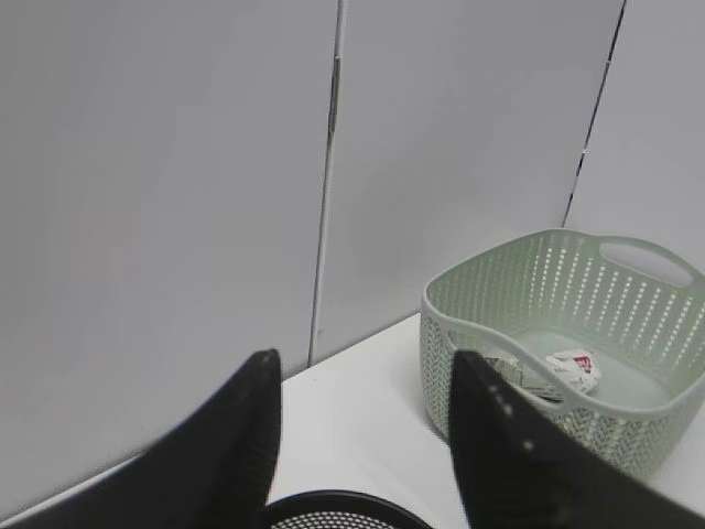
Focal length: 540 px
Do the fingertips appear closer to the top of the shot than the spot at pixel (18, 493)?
Yes.
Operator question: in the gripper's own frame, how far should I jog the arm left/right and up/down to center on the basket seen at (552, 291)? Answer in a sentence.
It's 170 mm right and 134 mm down in the gripper's frame.
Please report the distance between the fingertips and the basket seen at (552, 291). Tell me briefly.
396 mm, roughly.
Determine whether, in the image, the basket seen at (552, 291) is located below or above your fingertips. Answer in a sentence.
The basket seen at (552, 291) appears above the fingertips in the image.
